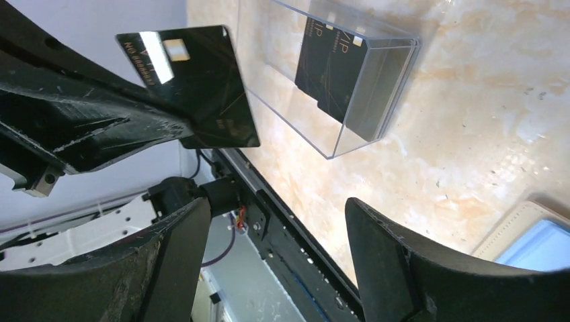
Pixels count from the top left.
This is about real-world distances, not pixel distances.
Give me the direct distance from the spot at (99, 208) to the spot at (90, 117). Use a full sentence. -> The vector from the spot at (99, 208) to the spot at (90, 117) has a length of 692mm.
Is it the spot at (99, 208) or the spot at (90, 117) that's farther from the camera? Use a full sentence. -> Of the two, the spot at (99, 208) and the spot at (90, 117), the farther is the spot at (99, 208).
If you stretched a string from the spot at (438, 208) straight to the spot at (154, 15), how long would it be? Use a full sentence. -> Measured in 3D, the distance from the spot at (438, 208) to the spot at (154, 15) is 600mm.
Estimate, in the real 3D scene, the distance from the spot at (39, 196) to the spot at (503, 38). Use a full sentence. -> The vector from the spot at (39, 196) to the spot at (503, 38) has a length of 291mm.
